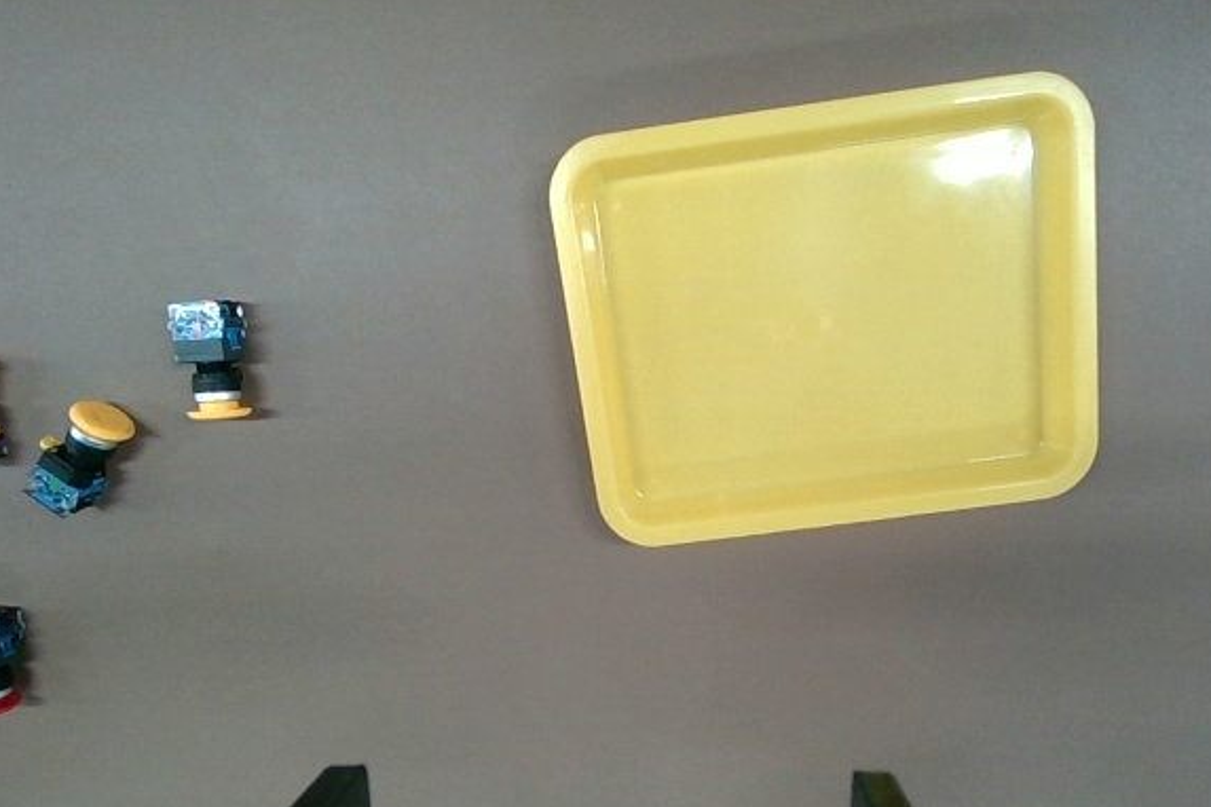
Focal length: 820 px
In a 1x2 grid whose cells are indexed by increasing x, which cell contains the yellow-capped button at <98, 419>, column 1 or column 0? Answer: column 0
Could the gripper sweep through the whole right half of the photo and hit the yellow-capped button at <98, 419>? Answer: no
